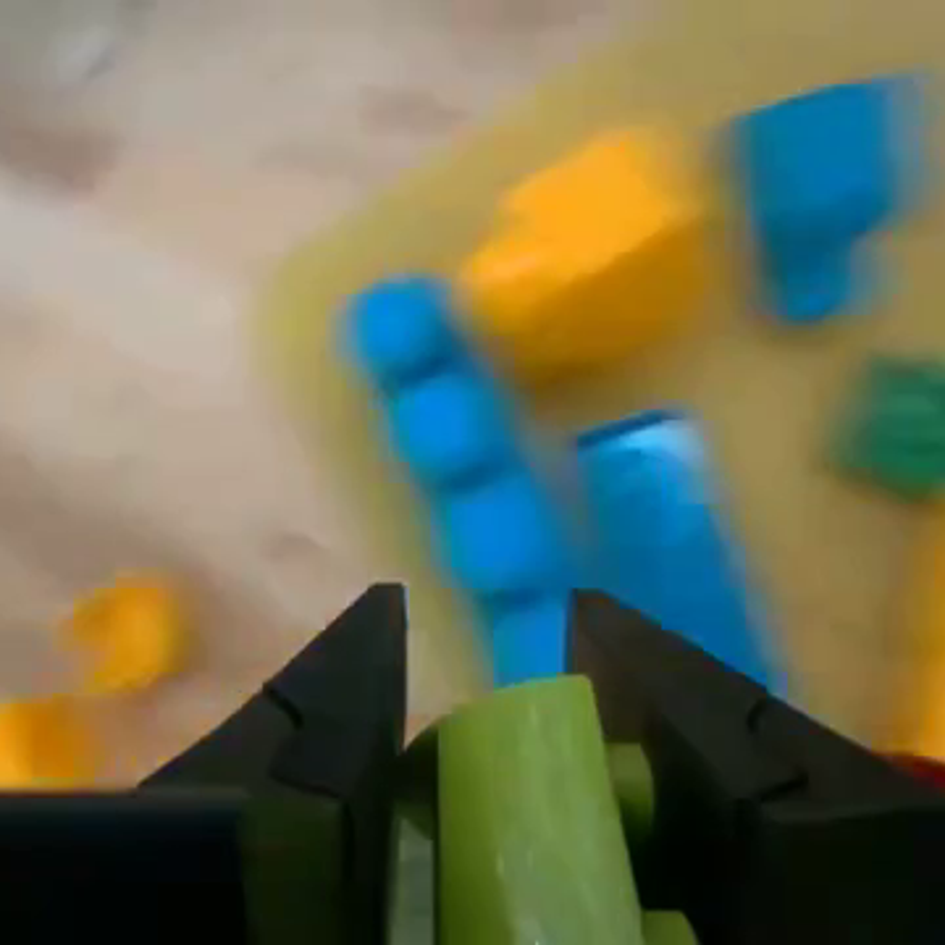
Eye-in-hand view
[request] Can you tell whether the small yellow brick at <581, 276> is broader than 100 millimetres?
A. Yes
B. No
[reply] B.
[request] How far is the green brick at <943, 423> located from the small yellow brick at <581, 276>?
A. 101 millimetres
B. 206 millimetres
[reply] A.
